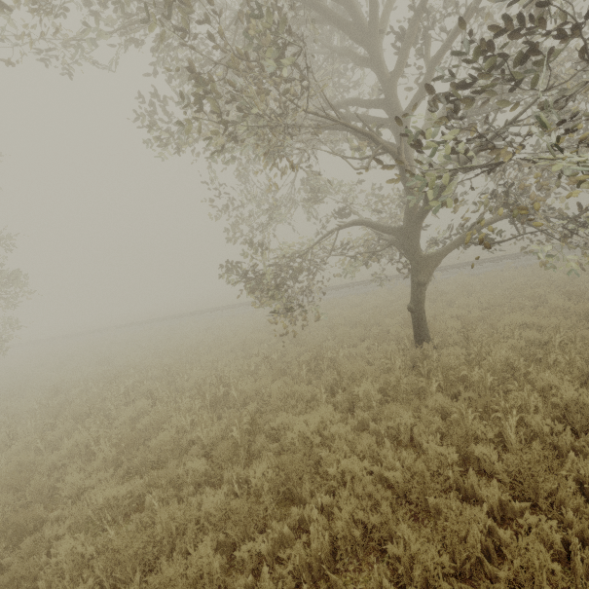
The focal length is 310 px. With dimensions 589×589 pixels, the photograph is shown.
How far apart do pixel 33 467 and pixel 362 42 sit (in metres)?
12.2

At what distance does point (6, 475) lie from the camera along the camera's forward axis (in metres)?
6.46

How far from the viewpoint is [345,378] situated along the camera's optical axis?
25.1 feet

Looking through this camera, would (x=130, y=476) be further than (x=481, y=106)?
Yes

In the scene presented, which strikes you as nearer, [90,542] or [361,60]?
[90,542]

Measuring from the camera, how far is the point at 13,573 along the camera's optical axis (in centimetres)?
392

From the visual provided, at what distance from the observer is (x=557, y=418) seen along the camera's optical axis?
4.88 m

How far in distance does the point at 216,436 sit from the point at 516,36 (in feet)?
25.1

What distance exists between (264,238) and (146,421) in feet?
26.2

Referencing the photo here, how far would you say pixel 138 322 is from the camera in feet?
101

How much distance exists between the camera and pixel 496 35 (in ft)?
11.7

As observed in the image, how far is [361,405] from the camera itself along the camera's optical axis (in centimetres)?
648

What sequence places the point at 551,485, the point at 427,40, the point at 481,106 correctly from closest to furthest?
the point at 551,485 < the point at 481,106 < the point at 427,40

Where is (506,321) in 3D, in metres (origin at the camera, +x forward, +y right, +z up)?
(8.89, 6.11, -0.79)

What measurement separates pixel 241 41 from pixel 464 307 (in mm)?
11666

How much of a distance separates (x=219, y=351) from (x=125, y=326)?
793 inches

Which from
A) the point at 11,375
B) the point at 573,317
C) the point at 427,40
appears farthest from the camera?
the point at 11,375

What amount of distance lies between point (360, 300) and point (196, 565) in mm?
17312

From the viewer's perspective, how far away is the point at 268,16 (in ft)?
14.8

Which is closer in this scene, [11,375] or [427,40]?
[427,40]

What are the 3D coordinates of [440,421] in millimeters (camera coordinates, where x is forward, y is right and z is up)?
(5376, 2538, -2204)

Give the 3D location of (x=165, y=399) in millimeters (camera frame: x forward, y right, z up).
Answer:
(8384, -3467, -2829)

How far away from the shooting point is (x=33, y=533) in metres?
4.67
